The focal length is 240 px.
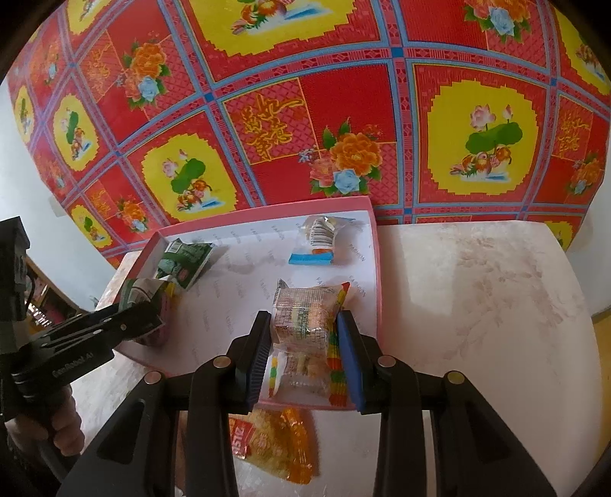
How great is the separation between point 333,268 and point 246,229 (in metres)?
0.115

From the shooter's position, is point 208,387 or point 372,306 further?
point 372,306

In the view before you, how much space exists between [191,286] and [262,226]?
0.102 meters

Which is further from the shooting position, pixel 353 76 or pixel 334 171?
pixel 334 171

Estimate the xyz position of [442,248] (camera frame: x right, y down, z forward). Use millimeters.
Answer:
(120, -7, 183)

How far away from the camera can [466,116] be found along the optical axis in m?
0.126

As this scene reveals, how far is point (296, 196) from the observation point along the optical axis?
0.223 meters

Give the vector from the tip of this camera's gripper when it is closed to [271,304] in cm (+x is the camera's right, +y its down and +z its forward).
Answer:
(-3.0, 0.4, 6.3)

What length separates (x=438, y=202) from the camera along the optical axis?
0.643ft

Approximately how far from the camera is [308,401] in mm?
114

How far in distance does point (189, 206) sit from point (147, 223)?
3.72 inches

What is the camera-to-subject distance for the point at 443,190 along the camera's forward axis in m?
0.185

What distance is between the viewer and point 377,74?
12.3cm

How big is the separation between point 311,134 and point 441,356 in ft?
0.627

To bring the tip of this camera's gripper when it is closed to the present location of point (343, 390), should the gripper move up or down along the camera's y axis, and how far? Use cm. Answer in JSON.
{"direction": "down", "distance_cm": 3.6}

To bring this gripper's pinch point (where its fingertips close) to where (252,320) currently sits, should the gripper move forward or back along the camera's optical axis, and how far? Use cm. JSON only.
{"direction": "forward", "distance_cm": 5.7}

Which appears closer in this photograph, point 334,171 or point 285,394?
point 285,394

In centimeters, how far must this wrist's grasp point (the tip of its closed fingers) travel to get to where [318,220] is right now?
9.2

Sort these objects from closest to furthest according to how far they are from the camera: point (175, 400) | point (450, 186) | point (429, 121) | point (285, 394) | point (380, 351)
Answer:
point (175, 400) → point (380, 351) → point (285, 394) → point (429, 121) → point (450, 186)

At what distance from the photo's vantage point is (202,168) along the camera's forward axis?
0.207 meters

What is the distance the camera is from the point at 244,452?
99mm

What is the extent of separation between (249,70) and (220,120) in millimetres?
52

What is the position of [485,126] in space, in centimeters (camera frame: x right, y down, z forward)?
(14.4, -10.4, 12.6)

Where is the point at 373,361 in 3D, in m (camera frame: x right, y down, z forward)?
(0.025, 0.039, 0.078)

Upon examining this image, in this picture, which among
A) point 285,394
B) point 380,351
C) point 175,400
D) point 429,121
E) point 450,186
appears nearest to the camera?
point 175,400

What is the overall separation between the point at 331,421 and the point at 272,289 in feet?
0.388

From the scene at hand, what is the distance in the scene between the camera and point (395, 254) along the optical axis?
0.196m
